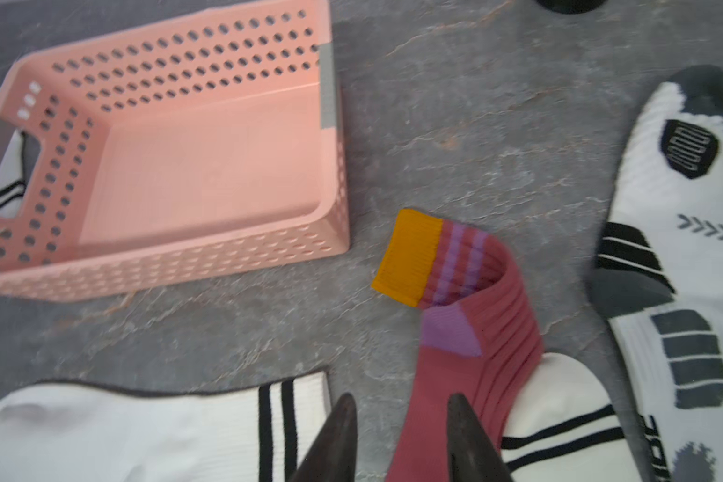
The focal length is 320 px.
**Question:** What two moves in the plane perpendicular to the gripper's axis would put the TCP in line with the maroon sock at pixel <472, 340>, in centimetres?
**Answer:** Right 5.0 cm, then down 7.2 cm

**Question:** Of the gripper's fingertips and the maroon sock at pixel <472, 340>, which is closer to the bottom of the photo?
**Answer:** The gripper's fingertips

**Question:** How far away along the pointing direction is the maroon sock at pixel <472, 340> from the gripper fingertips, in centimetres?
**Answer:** Approx. 10.4 cm

